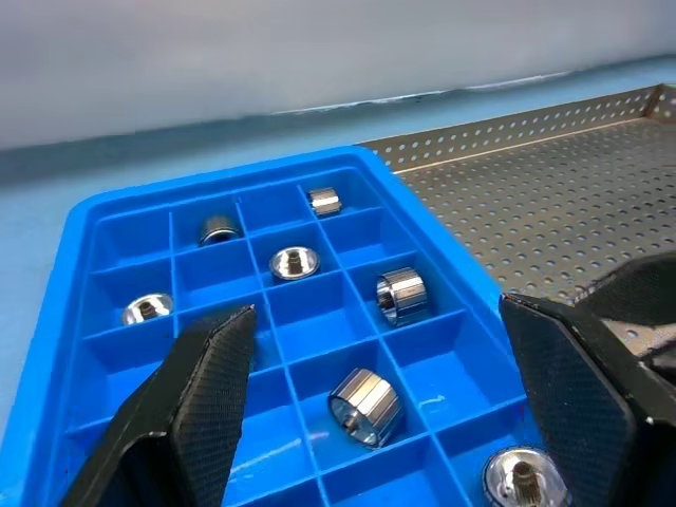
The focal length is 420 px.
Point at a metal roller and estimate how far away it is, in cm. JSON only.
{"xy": [364, 404], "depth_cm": 19.5}
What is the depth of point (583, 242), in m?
0.34
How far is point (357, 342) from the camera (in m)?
0.22
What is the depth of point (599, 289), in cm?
17.1
